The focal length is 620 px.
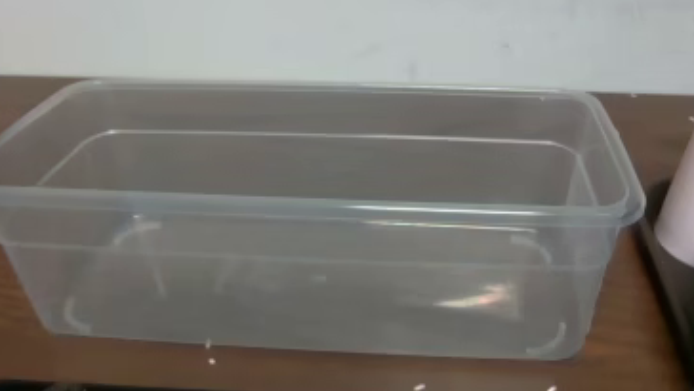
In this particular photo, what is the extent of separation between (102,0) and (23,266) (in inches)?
13.93

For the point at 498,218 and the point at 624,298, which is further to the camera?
the point at 624,298

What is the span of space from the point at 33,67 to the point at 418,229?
51.7cm

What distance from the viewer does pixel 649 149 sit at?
0.477 meters

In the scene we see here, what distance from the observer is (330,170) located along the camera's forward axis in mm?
383

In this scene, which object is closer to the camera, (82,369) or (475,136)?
(82,369)

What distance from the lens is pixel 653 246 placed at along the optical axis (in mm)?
360

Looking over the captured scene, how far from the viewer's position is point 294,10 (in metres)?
0.559

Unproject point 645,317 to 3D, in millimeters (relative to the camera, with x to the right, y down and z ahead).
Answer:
(163, 67, 327)

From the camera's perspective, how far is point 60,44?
0.611 m

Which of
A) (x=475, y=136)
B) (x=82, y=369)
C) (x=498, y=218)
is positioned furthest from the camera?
(x=475, y=136)

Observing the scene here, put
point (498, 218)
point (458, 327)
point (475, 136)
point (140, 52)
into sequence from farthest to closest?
point (140, 52) → point (475, 136) → point (458, 327) → point (498, 218)

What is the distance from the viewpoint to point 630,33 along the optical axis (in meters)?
0.528

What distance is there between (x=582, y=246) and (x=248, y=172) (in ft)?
0.697

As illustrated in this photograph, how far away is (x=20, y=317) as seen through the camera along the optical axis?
0.357 metres

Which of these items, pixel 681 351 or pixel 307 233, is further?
pixel 681 351

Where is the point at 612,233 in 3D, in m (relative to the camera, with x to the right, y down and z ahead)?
(0.113, 0.016, 0.255)

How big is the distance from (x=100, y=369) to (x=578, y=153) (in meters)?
0.277

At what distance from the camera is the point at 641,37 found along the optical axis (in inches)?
20.77

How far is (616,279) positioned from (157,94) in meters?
0.292

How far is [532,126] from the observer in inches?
13.69

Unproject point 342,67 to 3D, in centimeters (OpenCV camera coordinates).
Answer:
(-0.3, -12.0, 58.2)

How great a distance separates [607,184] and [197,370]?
0.725 feet
